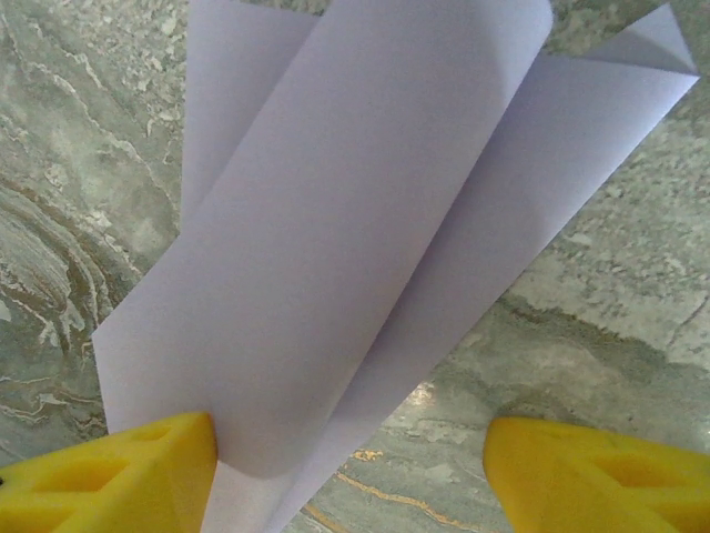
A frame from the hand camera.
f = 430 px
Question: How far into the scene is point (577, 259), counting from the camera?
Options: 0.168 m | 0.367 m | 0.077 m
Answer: 0.077 m

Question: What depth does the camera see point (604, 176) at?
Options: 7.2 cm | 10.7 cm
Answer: 7.2 cm

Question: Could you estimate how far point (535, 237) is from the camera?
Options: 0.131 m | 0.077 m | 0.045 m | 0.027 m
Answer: 0.077 m

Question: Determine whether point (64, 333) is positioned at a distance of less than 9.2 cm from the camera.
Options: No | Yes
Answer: No

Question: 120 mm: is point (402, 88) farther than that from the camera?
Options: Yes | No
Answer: No

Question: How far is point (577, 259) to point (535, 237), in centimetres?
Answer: 0.8 cm

